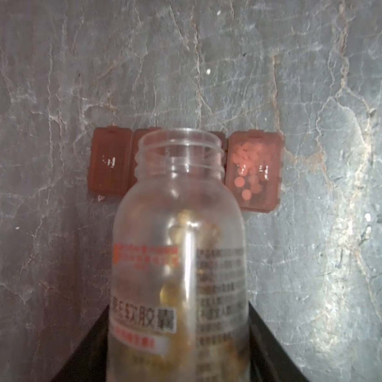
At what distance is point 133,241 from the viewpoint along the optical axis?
0.212ft

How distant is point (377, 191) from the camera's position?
0.127 meters

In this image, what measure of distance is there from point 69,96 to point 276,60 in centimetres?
15.4

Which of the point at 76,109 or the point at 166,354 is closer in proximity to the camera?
the point at 166,354

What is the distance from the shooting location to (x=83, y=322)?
0.507ft

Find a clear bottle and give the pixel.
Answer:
[178, 251]

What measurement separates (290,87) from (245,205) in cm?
7.7

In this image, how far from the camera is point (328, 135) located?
5.22 inches

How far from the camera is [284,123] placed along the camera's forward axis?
13.7cm

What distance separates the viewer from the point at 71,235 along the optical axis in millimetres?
160

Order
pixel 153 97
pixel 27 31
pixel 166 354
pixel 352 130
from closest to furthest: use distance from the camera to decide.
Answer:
pixel 166 354
pixel 352 130
pixel 153 97
pixel 27 31

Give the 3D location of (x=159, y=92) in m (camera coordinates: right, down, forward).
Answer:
(-0.023, -0.066, 0.153)

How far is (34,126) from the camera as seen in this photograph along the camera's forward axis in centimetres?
17.1

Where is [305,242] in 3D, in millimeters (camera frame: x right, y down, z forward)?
(67, 28, 132)

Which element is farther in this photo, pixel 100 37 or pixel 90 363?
pixel 100 37

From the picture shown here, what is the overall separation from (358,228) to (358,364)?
2.72 inches

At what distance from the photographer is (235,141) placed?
0.388 feet
